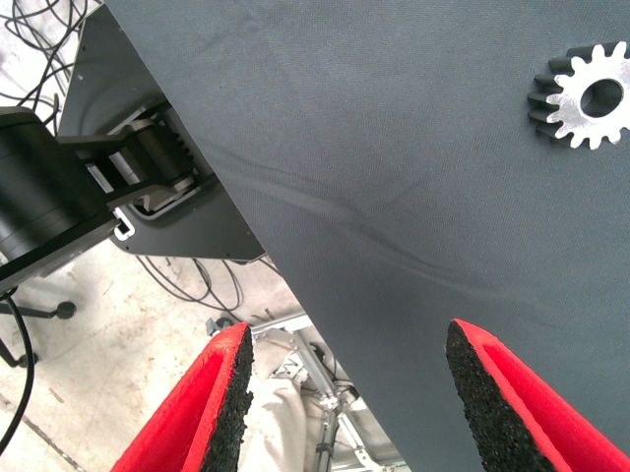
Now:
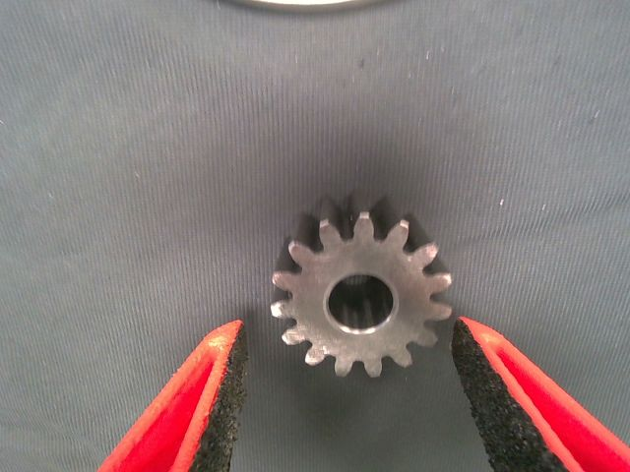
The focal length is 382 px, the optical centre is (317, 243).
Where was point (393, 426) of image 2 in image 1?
[560, 220]
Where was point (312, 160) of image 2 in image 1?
[567, 20]
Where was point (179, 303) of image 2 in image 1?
[450, 111]
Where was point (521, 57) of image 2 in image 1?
out of view
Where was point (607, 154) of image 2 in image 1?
out of view
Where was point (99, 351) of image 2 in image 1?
[386, 141]
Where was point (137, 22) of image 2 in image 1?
out of view
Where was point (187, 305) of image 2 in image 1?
[455, 113]
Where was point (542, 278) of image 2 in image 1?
out of view
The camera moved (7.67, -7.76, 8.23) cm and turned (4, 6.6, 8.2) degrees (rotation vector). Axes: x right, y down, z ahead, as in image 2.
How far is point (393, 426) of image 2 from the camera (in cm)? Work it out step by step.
In image 1: (560, 220)
Lens distortion: small
With the camera's turn undone = (560, 220) rotated by (-4, -6.6, -8.2) degrees = (498, 218)
Shift in y = 218 - 426 = -208 px
Pixels from centre = 218 - 243 = -25 px
Depth = (focal length * move down - pixels from centre * move ahead) / shift = (382 * (-7.76) - (-25) * 8.23) / (-208) = (-2964.32 - (-205.75)) / (-208) = -2758.57 / (-208) = 13.3 cm
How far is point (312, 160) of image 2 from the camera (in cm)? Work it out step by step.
In image 1: (567, 20)
Lens distortion: small
With the camera's turn undone = (567, 20) rotated by (-4, -6.6, -8.2) degrees = (472, 39)
Shift in x = 472 - 312 = 160 px
Pixels from centre = 472 - 317 = 155 px
Depth = (focal length * move right - pixels from centre * move ahead) / shift = (382 * 7.67 - 155 * 8.23) / 160 = (2929.94 - 1275.65) / 160 = 1654.29 / 160 = 10.3 cm
